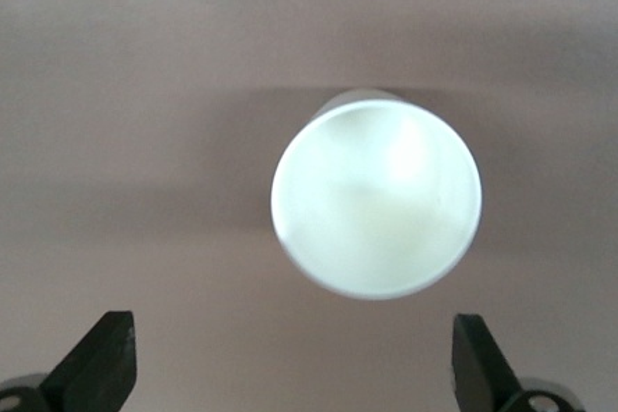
range to the cup (m) = 0.28
width (the cup) (m) = 0.07
